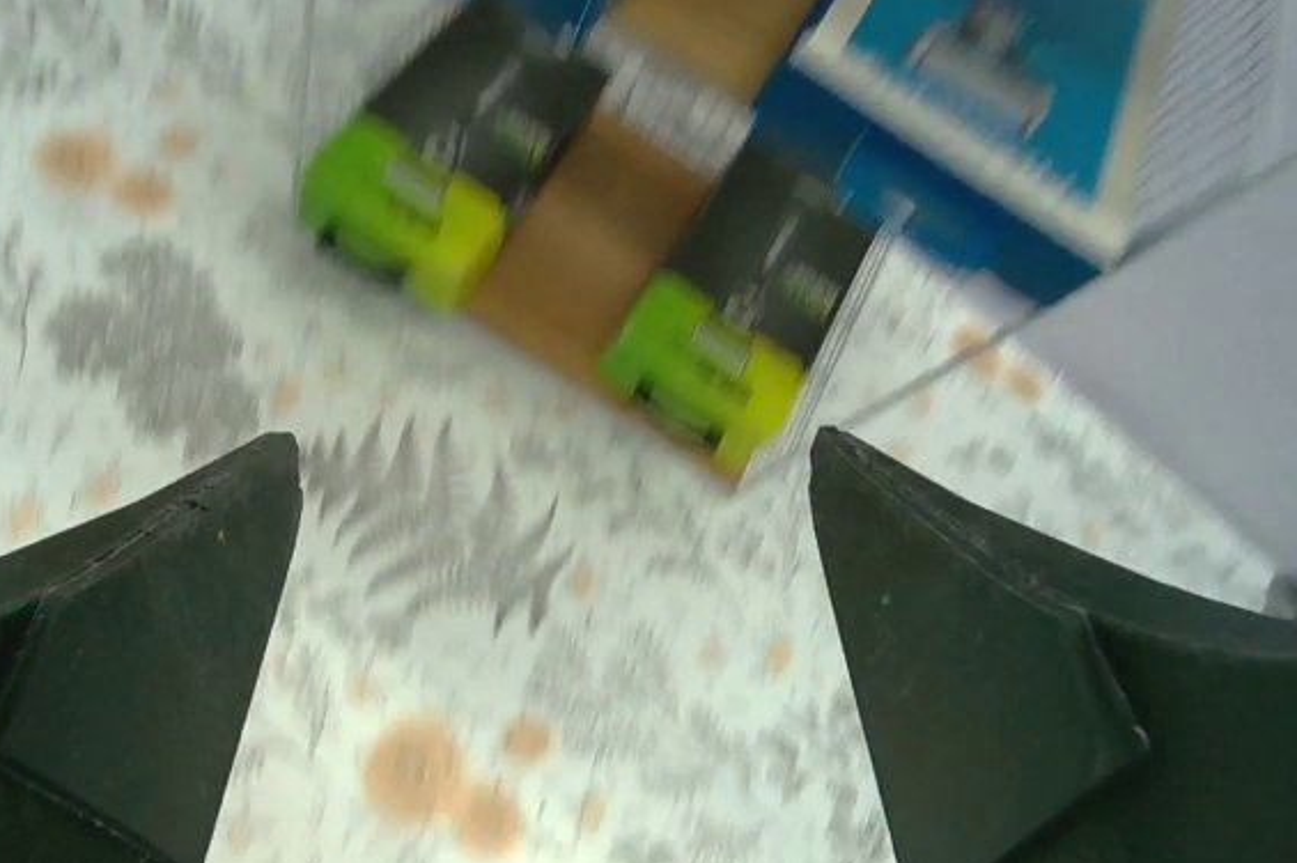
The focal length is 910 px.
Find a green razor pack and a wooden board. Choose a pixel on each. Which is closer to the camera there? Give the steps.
Green razor pack: pixel (416, 189), depth ≈ 46.9 cm
Wooden board: pixel (724, 3), depth ≈ 31.8 cm
Comparison: 31.8 < 46.9
Closer: wooden board
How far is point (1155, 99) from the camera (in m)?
0.302
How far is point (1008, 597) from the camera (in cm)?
8.3
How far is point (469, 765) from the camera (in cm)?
42.1
